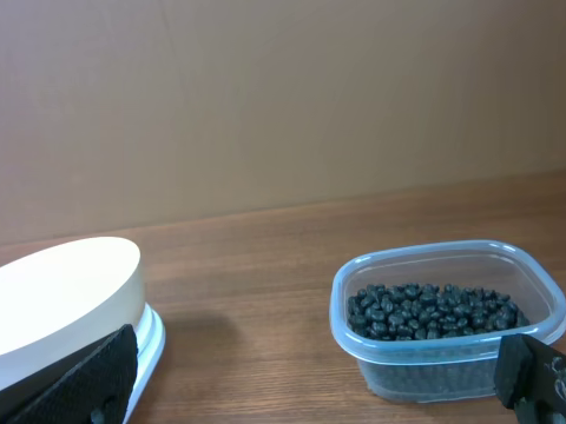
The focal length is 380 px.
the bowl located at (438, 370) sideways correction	right: 7.6 cm
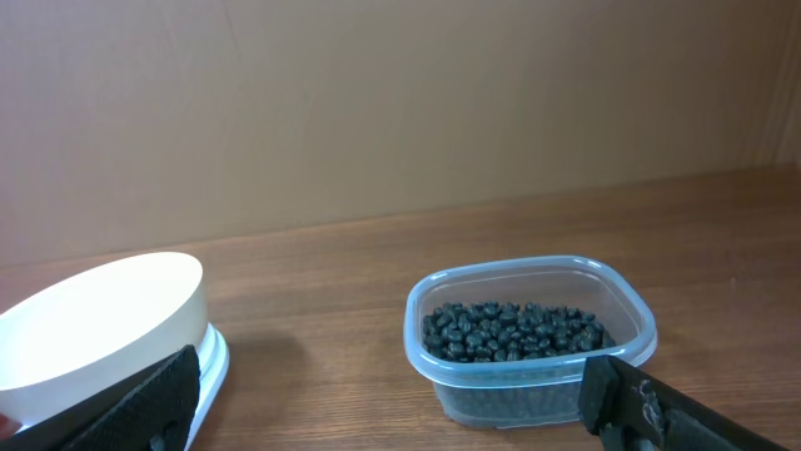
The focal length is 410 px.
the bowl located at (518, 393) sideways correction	right: 7.6 cm
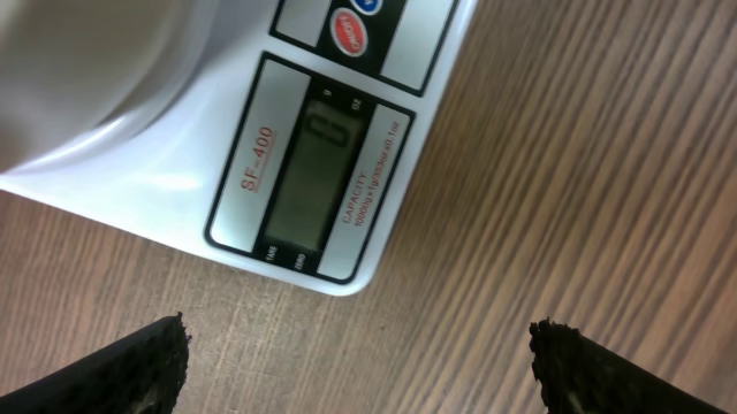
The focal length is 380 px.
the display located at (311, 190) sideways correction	left: 2.0 cm
